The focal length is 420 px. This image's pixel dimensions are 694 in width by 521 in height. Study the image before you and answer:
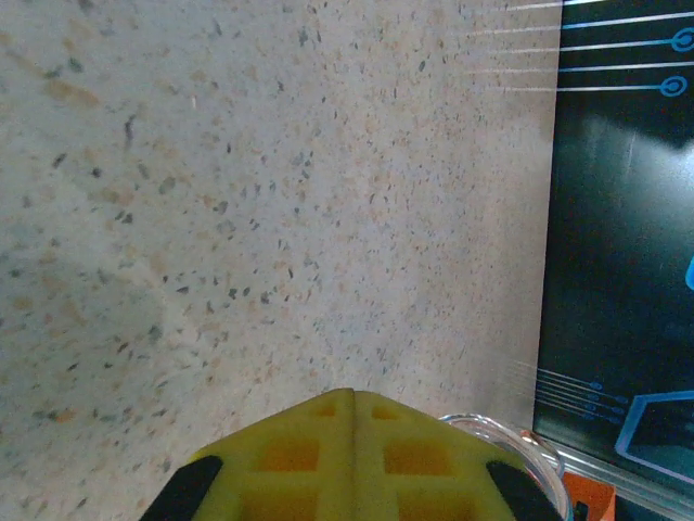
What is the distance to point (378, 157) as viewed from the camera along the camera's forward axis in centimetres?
15.1

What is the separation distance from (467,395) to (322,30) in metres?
0.294

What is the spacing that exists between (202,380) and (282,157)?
0.060m

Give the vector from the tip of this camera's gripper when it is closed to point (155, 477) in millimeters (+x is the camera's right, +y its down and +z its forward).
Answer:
(-46, 17, 5)

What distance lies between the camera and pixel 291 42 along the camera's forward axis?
0.347 ft

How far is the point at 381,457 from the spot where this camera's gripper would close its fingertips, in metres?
0.030

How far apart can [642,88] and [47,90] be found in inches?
17.33

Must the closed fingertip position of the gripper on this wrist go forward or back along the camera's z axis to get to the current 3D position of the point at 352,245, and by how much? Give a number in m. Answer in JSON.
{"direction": "forward", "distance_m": 0.056}

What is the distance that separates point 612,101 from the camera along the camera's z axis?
1.247 ft

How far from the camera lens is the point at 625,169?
1.367 feet

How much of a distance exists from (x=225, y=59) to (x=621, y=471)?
1.021 metres

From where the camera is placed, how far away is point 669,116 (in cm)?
36.6

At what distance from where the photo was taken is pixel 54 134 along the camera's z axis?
0.068 metres

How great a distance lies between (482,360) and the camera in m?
0.350

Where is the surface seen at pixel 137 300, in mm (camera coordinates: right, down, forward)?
(-43, 8, 86)

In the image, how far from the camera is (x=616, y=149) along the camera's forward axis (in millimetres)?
407

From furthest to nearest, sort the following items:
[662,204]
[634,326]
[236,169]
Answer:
[634,326] > [662,204] > [236,169]

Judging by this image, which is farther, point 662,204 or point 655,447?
point 655,447

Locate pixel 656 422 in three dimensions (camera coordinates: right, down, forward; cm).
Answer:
(49.4, 25.9, 66.5)

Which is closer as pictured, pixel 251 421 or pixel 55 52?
pixel 55 52

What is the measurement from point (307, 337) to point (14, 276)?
0.084 meters

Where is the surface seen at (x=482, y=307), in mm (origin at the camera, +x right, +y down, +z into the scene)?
(101, 36, 315)

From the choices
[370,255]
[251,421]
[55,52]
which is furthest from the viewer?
[370,255]

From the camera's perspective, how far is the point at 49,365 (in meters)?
0.074

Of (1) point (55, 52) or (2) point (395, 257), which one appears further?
(2) point (395, 257)

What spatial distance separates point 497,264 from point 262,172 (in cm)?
26.0

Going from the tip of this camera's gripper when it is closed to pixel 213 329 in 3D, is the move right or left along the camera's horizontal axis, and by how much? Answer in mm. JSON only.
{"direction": "left", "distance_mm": 34}
